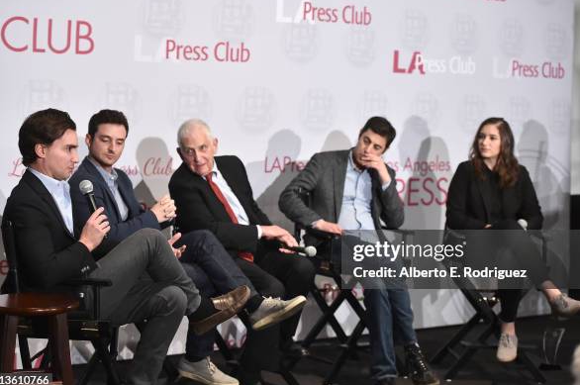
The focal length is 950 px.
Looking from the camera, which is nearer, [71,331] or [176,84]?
[71,331]

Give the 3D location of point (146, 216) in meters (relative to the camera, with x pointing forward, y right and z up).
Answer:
(4.49, -0.68, -0.11)

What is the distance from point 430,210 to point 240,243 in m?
2.07

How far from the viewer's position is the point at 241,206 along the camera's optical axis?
16.9 ft

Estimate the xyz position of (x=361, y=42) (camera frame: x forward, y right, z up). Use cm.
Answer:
(619, 47, 98)

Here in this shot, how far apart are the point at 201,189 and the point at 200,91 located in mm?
875

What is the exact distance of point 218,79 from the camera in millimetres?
5643

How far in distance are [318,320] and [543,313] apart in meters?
2.01

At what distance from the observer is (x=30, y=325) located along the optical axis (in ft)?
12.9

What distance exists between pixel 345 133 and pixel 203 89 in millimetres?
1057

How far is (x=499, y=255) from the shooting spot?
541 centimetres

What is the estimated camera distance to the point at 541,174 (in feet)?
22.8

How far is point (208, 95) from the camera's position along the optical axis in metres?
5.62

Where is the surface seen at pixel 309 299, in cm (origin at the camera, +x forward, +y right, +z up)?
(615, 12, -69)

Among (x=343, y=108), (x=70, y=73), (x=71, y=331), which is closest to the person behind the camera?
(x=71, y=331)

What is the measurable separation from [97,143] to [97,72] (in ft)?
2.51

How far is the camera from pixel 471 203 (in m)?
5.70

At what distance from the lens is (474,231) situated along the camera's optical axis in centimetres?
554

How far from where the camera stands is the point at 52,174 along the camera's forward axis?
4009mm

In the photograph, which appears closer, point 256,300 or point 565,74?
point 256,300

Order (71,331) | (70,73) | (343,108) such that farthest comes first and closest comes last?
(343,108), (70,73), (71,331)

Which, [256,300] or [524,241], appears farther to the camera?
[524,241]

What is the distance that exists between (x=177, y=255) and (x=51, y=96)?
1.24 metres
